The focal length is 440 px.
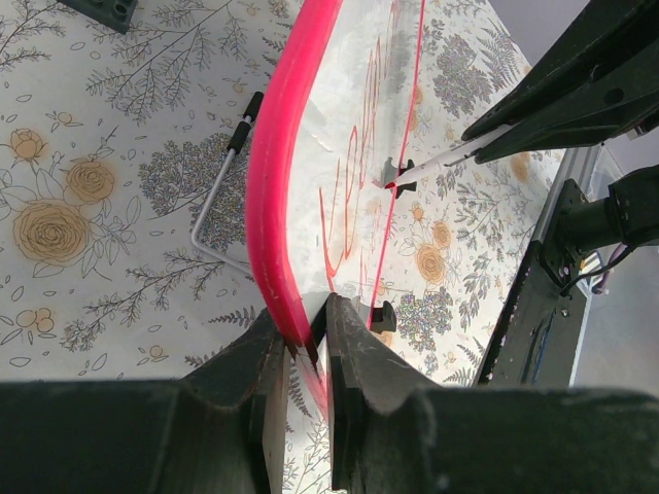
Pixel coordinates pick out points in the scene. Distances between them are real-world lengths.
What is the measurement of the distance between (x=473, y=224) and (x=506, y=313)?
0.106 metres

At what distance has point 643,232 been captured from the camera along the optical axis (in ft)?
1.752

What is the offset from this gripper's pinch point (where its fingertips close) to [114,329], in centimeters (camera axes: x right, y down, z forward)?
(-12.2, 2.9, 11.0)

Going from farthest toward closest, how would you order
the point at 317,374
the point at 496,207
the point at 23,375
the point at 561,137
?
the point at 496,207, the point at 561,137, the point at 23,375, the point at 317,374

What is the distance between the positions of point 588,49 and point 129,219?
0.276m

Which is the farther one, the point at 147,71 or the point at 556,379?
the point at 556,379

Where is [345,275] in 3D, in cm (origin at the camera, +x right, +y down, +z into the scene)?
(0.6, 1.1, 16.5)

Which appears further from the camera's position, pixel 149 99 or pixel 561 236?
pixel 561 236

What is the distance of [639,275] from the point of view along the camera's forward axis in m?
0.753

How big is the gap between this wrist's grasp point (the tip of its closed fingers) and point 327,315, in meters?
0.026

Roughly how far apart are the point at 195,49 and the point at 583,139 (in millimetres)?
286

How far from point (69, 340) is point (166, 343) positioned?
0.054m

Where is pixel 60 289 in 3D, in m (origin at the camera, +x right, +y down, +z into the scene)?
(-0.154, 0.025, 0.248)

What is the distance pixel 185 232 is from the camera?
30.3 centimetres

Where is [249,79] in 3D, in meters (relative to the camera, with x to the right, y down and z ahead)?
(-0.068, -0.141, 0.374)

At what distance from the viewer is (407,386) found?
0.244ft

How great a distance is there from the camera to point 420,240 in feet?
1.463

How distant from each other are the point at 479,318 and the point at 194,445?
0.462m

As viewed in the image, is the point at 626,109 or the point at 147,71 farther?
the point at 147,71

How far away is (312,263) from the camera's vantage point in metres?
0.122

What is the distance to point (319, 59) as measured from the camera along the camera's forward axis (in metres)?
0.085

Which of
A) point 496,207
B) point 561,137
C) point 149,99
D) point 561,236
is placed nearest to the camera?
point 561,137

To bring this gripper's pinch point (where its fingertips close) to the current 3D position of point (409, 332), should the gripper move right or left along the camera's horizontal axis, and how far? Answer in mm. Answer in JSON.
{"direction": "right", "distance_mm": 77}

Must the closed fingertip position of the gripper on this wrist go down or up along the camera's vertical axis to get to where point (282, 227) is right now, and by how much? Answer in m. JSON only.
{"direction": "up", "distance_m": 0.024}

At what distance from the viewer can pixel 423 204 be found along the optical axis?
0.465 m

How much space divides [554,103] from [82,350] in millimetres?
292

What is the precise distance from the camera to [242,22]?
1.271 feet
